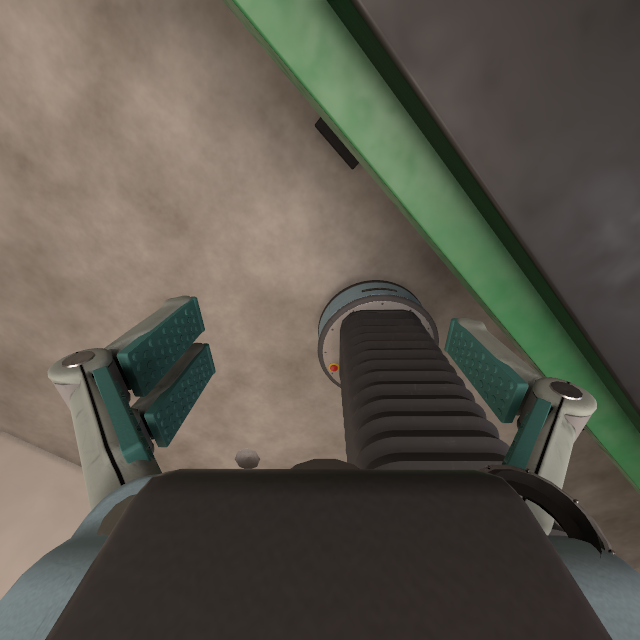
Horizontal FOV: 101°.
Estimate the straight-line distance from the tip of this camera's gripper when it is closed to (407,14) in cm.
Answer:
28.3

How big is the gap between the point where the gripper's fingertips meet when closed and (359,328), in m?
0.770

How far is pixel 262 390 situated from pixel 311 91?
4.695 feet

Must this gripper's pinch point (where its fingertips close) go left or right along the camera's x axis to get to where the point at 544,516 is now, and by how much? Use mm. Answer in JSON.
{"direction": "right", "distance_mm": 45}

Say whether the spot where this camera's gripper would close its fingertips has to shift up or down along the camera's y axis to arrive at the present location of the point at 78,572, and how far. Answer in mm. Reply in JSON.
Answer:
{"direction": "down", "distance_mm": 24}

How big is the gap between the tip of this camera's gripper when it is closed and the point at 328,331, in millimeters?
920

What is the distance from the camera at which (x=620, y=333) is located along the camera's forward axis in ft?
1.144

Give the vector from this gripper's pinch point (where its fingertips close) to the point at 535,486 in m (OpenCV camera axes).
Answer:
(0.032, 0.020, -0.090)

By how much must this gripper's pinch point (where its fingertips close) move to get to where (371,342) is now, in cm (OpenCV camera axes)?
(15.4, 6.1, 66.9)

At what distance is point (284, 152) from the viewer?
0.984 metres

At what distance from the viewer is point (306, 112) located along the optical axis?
3.048 feet

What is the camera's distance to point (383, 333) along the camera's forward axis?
846 millimetres

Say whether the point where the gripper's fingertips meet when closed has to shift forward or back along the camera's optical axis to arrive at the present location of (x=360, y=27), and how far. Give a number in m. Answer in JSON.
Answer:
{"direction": "forward", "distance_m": 0.101}

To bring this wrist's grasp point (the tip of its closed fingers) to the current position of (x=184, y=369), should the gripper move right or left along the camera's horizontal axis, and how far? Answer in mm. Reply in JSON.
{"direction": "left", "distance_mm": 63}

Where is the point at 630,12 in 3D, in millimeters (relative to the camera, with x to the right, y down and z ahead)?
(254, -252, 215)

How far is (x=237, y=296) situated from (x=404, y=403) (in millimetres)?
937

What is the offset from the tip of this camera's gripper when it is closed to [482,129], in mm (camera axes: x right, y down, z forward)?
(153, -190, 119)

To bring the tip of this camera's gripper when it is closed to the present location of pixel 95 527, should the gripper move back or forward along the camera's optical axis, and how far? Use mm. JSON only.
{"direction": "back", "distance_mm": 94}

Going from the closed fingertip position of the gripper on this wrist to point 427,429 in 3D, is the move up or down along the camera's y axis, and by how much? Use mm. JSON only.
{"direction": "down", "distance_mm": 211}

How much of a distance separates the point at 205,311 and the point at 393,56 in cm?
124.7
